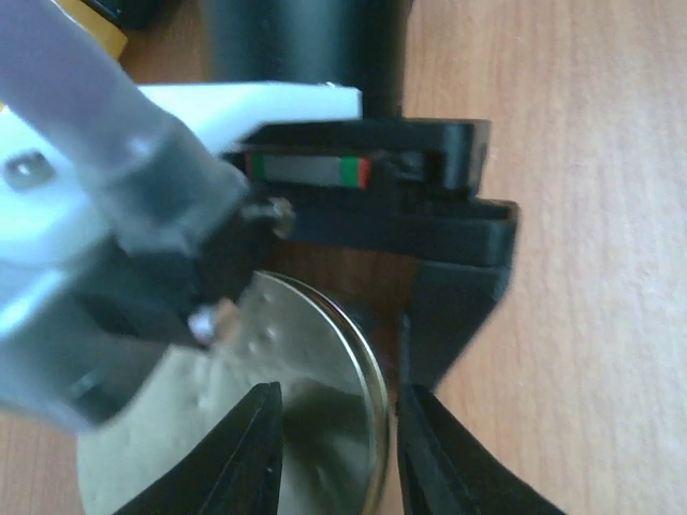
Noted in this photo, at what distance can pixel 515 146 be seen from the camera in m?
0.157

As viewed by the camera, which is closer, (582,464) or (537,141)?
(582,464)

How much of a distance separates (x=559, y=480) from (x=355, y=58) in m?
0.142

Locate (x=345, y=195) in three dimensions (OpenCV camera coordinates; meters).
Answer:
(0.001, -0.014, 0.091)

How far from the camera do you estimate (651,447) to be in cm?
13.0

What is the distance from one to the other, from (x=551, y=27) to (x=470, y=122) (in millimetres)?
117

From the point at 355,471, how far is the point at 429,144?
0.070 metres

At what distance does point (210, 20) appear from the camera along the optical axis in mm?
99

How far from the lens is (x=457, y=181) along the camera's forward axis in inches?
3.32

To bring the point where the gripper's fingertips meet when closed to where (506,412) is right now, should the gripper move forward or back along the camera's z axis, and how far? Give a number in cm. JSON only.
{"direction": "forward", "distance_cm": 4.8}

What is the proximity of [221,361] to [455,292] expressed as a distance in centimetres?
6.0

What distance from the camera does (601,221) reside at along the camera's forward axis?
144 millimetres

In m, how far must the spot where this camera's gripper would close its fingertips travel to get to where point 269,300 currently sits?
0.031

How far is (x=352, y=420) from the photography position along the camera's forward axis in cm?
9.2

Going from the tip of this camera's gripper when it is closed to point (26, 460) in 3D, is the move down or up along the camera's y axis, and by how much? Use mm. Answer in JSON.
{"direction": "down", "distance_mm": 64}

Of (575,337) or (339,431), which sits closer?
(339,431)

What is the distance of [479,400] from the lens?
0.481 ft

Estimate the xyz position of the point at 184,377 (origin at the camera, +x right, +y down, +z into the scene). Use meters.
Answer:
(-0.040, 0.030, 0.109)

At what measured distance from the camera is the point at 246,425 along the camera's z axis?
7.1cm

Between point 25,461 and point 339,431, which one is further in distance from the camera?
point 25,461

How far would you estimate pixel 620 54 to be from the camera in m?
0.151

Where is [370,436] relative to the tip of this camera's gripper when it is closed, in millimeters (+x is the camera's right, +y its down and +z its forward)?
(6, 4, -5)

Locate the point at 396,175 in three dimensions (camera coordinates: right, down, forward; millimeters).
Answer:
(12, -17, 87)

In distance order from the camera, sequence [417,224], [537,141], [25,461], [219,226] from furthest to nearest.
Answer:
[25,461], [537,141], [417,224], [219,226]

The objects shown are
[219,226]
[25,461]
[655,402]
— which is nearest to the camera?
[219,226]

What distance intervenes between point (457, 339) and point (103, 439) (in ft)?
0.315
